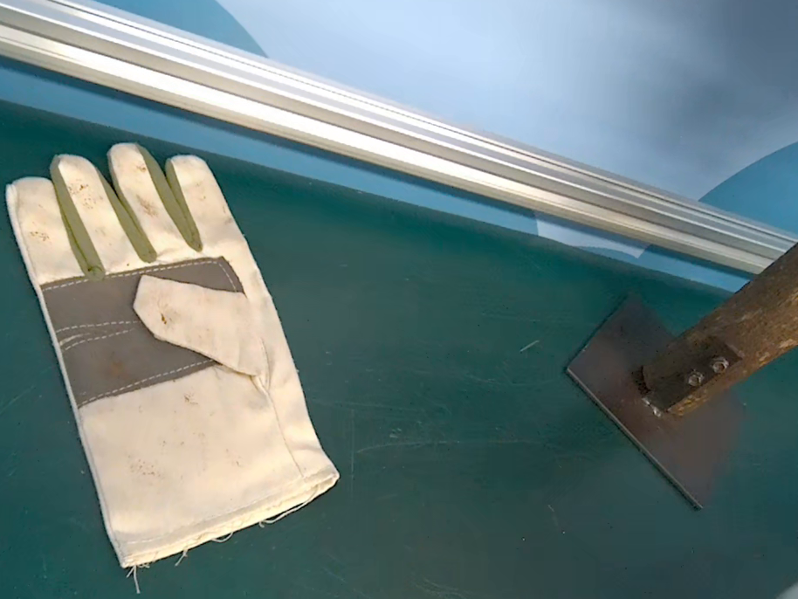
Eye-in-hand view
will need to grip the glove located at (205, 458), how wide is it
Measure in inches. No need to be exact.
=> 5 inches, roughly.
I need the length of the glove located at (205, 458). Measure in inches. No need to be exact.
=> 9 inches or so.
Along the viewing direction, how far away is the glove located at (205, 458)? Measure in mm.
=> Its depth is about 317 millimetres.
